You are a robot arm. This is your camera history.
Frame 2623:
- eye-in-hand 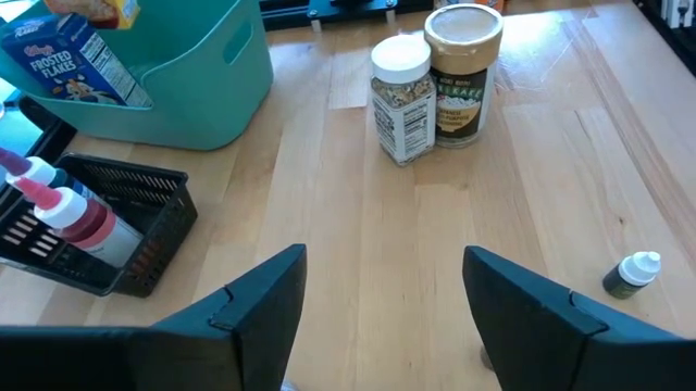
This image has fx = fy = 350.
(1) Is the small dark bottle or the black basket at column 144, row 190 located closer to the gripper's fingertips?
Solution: The small dark bottle
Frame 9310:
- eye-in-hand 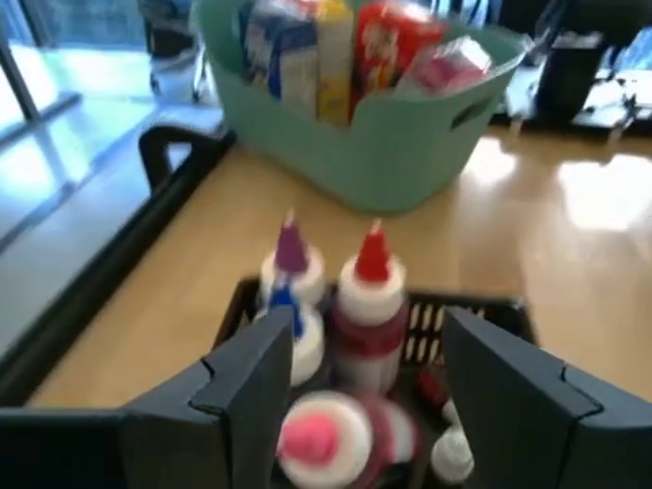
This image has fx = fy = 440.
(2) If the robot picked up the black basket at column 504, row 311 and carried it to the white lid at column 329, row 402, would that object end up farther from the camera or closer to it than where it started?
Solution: Closer
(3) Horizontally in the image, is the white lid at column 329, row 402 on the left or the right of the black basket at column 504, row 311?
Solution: Left
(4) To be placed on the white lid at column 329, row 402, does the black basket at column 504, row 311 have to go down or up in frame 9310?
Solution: Down
